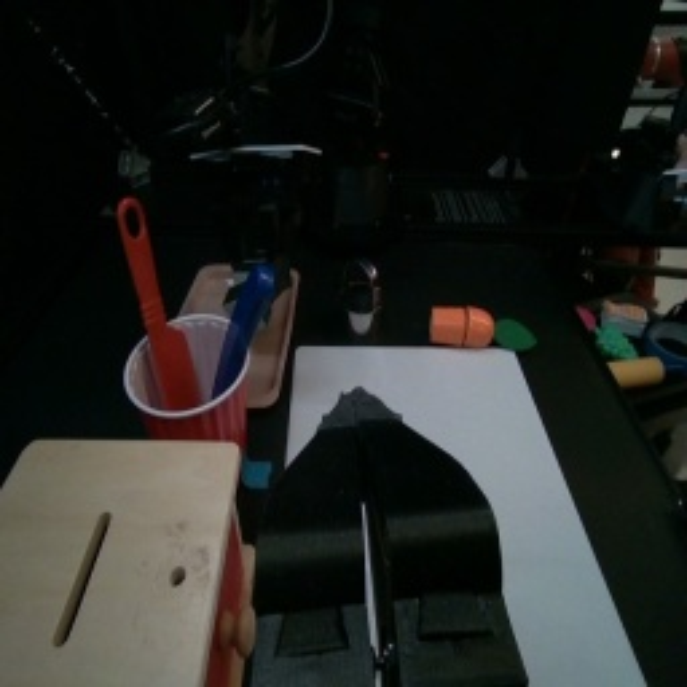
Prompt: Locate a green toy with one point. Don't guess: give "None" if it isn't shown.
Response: (511,336)

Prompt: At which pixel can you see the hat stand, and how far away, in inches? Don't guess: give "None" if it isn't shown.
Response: None

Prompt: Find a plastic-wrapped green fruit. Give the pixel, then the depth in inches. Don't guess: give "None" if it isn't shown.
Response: None

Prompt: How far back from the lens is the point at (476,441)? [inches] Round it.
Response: I'd estimate 14 in.

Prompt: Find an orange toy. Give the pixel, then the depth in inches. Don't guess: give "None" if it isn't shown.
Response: (462,326), 16 in

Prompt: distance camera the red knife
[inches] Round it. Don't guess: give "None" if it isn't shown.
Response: That's 11 in.

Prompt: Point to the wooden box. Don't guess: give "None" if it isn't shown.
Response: (111,551)

